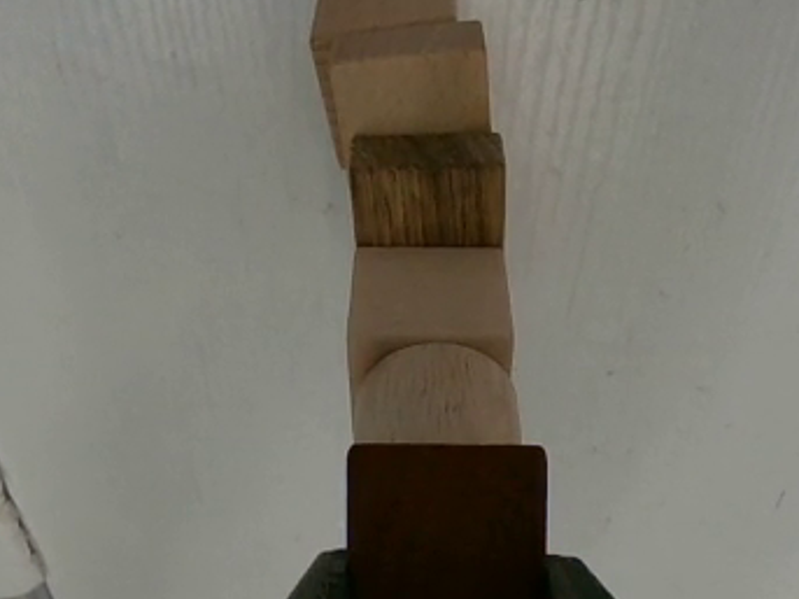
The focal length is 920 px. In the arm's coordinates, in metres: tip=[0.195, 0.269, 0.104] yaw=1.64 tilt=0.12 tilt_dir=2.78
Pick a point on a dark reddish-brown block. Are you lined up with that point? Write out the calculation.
Dark reddish-brown block: at (448, 541)
Where the gripper would land: (457, 549)
Offset right in the picture: about -0.002 m
Offset up in the picture: about 0.014 m
Picture right, in the arm's axes = (cos(yaw), sin(yaw)) = (cos(1.64), sin(1.64)) = (-0.069, 0.998)
Picture up, in the arm's axes = (-sin(yaw), cos(yaw)) = (-0.998, -0.069)
Move = offset right * picture right + offset up * picture up = -0.002 * (-0.069, 0.998) + 0.014 * (-0.998, -0.069) = (-0.014, -0.003) m
Target = tip + move = (0.195, 0.269) + (-0.014, -0.003) = (0.181, 0.266) m
Distance to move = sqrt((-0.014)^2 + (-0.003)^2) = 0.014 m
Lined up (within 0.02 m)? 0.014 < 0.02, so yes
